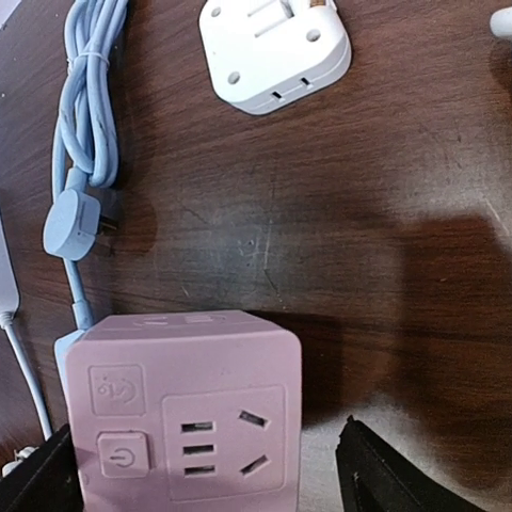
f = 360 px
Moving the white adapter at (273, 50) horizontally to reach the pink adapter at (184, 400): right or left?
Left.
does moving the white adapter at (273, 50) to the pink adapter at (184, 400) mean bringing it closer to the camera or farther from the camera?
Closer.
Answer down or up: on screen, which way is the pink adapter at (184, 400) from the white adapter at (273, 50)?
Down.
